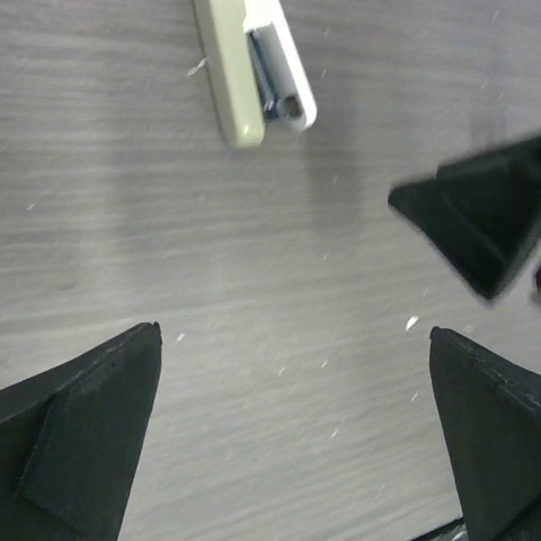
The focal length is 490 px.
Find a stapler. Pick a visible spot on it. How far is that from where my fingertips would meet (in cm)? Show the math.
Where the fingertips would meet: at (293, 332), depth ≈ 14.9 cm
Stapler: at (257, 72), depth ≈ 28.2 cm
Forward = object depth - fingertip depth = 28.2 - 14.9 = 13.3 cm
Right of the fingertips ≈ -2.3 cm
Down from the fingertips ≈ -13.4 cm
Total distance = √(forward² + right² + down²) = √(13.3² + (-2.3)² + (-13.4)²) = 19.0 cm
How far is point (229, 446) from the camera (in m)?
0.325
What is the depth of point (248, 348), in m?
0.324
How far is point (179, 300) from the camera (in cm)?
29.8
